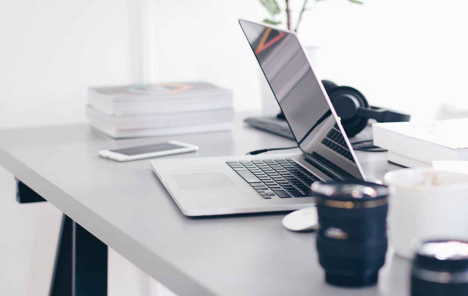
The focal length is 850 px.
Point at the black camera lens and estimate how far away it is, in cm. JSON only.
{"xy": [351, 231], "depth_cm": 90.7}
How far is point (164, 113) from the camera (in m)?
1.767
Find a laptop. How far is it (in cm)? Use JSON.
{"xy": [270, 169], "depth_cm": 134.4}
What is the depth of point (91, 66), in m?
2.086
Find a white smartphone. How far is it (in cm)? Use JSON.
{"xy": [148, 151], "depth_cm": 153.8}
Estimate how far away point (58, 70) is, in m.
2.052
